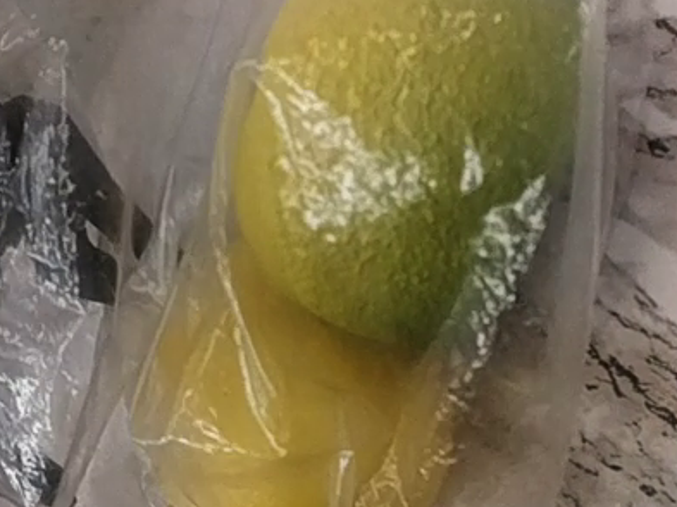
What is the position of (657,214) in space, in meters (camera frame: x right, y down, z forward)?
(0.063, -0.008, 0.106)

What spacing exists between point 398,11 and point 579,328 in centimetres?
7.0

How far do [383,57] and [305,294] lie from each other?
0.044m

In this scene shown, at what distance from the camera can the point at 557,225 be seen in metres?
0.117

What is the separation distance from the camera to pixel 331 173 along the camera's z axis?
0.103 meters

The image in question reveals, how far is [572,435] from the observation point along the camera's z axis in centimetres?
10.9

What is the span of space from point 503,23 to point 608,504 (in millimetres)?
92

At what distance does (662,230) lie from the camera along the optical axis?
10.4 centimetres

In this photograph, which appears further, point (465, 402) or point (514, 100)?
point (465, 402)

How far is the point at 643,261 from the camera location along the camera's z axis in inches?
4.18

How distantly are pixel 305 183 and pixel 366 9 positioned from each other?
0.110 feet

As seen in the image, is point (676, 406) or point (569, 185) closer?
point (676, 406)

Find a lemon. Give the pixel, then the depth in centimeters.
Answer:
[422,135], 9.9 centimeters

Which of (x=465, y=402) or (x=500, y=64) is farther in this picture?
(x=465, y=402)

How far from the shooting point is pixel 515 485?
11.4cm

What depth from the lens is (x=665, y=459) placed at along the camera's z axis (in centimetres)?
9.4

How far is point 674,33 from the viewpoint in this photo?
4.21 inches

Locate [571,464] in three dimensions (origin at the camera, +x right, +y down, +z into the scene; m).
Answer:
(0.047, 0.042, 0.108)
